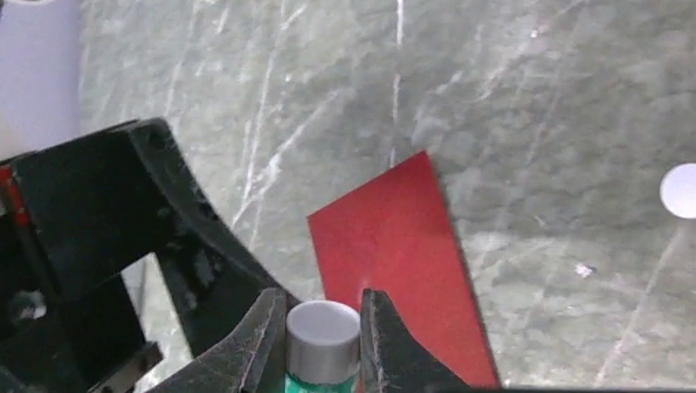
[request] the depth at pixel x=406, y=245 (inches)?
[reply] approximately 12.9in
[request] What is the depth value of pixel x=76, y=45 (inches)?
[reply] approximately 28.4in
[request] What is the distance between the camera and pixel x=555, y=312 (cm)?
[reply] approximately 26.7cm
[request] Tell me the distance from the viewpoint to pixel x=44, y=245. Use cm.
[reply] approximately 18.8cm
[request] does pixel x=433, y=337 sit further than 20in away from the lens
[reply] no
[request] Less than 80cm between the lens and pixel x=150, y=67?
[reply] yes
